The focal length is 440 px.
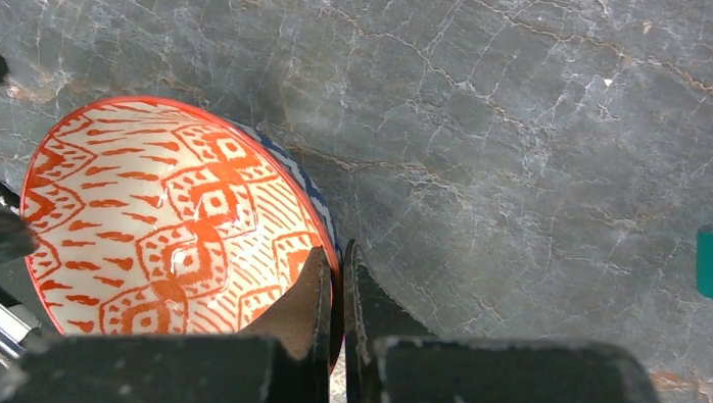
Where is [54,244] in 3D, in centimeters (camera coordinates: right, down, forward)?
(-11.0, 1.6, 15.6)

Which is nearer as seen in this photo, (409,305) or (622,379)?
(622,379)

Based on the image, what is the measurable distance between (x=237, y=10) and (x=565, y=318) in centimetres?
19.3

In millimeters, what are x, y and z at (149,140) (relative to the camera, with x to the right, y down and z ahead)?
(-73, -22, 154)

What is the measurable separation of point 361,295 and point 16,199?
207 mm

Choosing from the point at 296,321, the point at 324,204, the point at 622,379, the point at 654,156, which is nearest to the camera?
the point at 622,379

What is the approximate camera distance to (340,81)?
0.622 feet

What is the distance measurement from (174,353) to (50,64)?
0.23 metres

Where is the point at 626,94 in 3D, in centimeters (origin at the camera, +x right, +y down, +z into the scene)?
(10.6, -4.2, 17.6)

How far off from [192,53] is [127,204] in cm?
7.4

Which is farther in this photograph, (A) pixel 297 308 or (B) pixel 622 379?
(A) pixel 297 308

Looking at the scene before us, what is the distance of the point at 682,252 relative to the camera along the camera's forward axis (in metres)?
0.18

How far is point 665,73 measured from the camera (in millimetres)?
174

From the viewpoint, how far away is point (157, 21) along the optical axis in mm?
197

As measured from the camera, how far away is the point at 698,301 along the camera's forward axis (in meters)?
0.18

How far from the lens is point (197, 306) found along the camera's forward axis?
0.19 m

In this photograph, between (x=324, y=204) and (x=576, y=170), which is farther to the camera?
(x=576, y=170)

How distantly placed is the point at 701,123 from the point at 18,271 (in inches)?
12.36

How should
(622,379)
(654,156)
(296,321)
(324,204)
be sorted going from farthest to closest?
(654,156) > (324,204) > (296,321) > (622,379)

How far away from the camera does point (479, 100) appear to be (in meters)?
0.18

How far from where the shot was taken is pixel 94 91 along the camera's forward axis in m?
0.20

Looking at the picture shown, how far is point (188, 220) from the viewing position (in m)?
0.18

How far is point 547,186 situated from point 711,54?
0.253 ft
